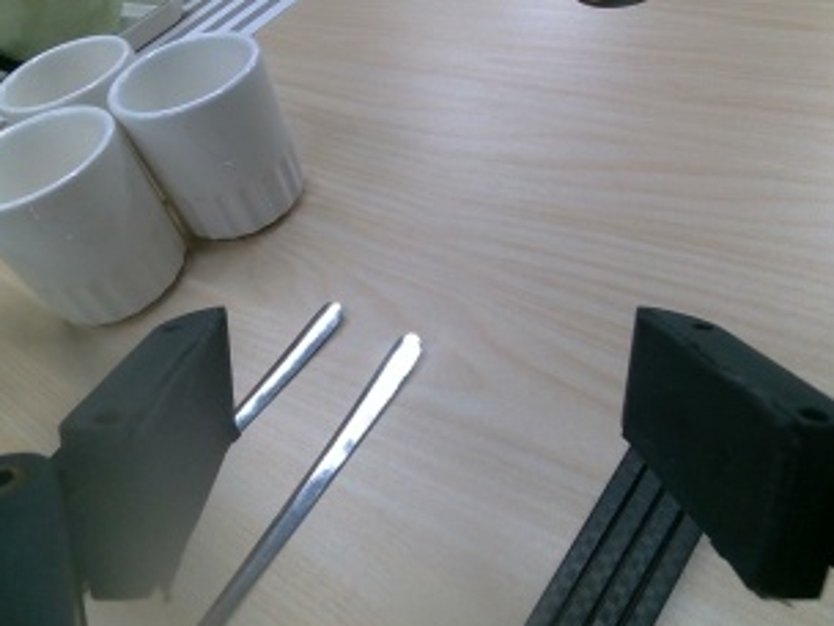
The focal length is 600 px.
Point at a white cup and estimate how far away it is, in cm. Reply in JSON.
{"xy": [196, 108], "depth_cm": 21.5}
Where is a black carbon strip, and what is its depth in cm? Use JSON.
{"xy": [610, 588], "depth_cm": 14.6}
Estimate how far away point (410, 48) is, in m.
0.348
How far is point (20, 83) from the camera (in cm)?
27.1
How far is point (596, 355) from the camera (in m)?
0.191
